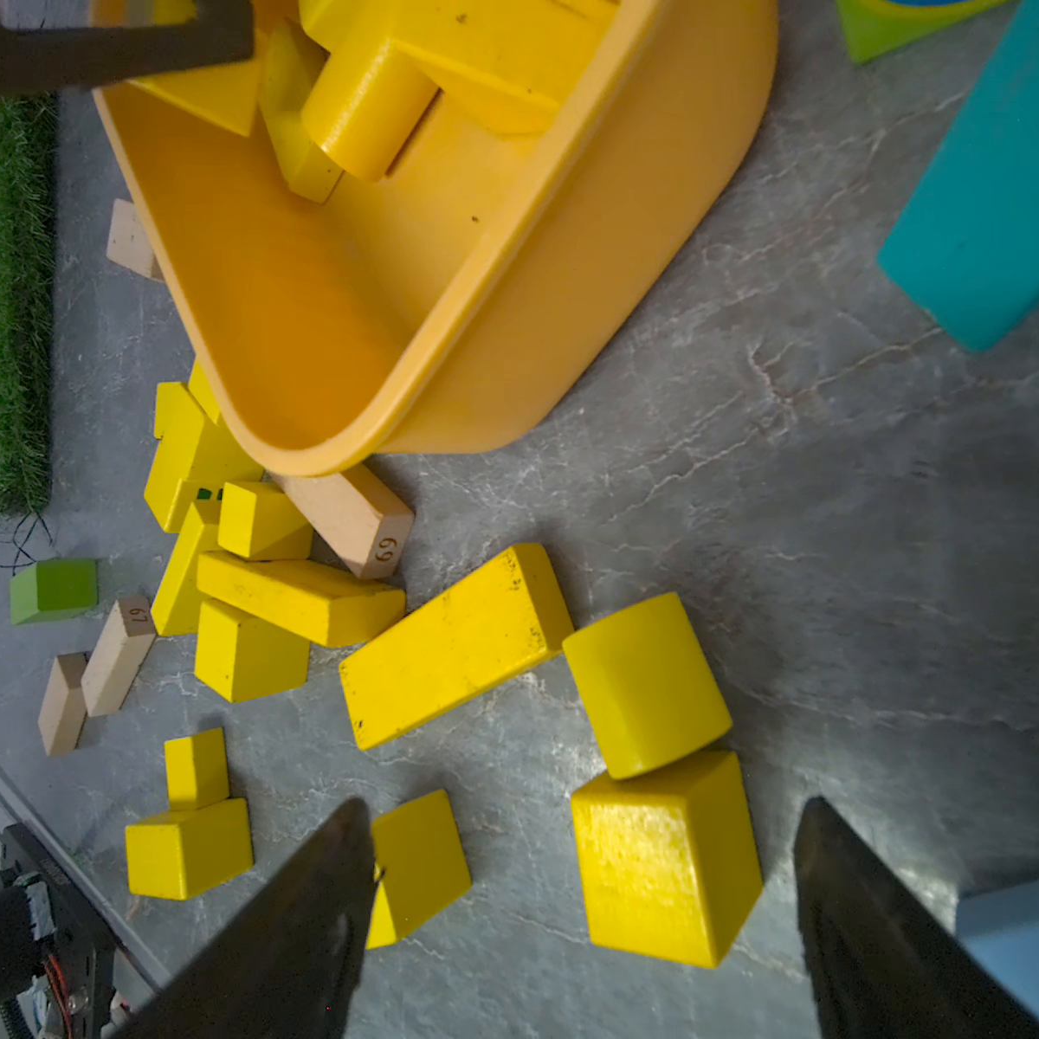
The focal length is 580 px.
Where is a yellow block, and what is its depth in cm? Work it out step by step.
Position in the image: (495, 625)
Endpoints: (428, 604), (476, 695)
Size in pixels = √((476 − 428)² + (695 − 604)²) = 103 px
Physical size ≈ 2.9 cm
Distance from the camera = focal length × physical size / size in pixels = 580 × 2.9 / 103 = 16.3 cm
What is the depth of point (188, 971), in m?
0.065
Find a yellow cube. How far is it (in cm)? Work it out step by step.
Position in the image: (656, 708)
Endpoints: (586, 710), (707, 662)
Size in pixels = √((707 − 586)² + (710 − 662)²) = 130 px
Physical size ≈ 2.9 cm
Distance from the camera = focal length × physical size / size in pixels = 580 × 2.9 / 130 = 12.9 cm
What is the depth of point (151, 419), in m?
0.335
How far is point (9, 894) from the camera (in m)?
0.386
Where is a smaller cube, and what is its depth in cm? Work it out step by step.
Position in the image: (189, 849)
Endpoints: (128, 865), (249, 840)
Size in pixels = √((249 − 128)² + (865 − 840)²) = 124 px
Physical size ≈ 5.7 cm
Distance from the camera = focal length × physical size / size in pixels = 580 × 5.7 / 124 = 26.7 cm
